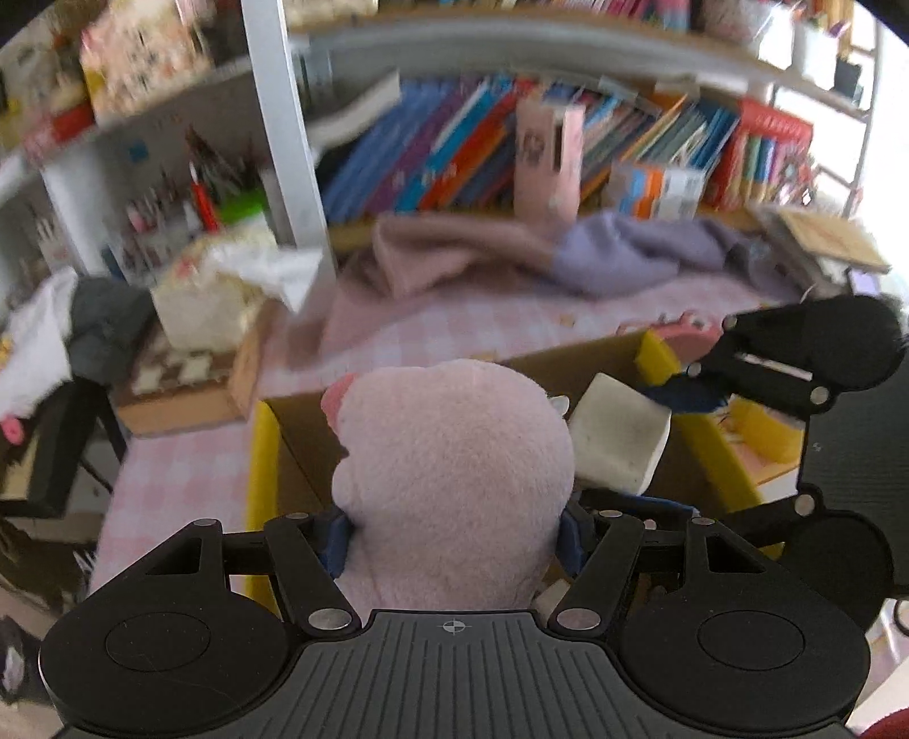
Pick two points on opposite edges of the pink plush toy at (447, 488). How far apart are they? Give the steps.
True size ≈ 6.5 cm
Edge pixels: (333, 498), (573, 477)
Size in the image = √((573 − 333)² + (498 − 477)²) = 241 px
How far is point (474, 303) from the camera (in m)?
0.46
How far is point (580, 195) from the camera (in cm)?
53.5
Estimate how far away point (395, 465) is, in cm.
9.8
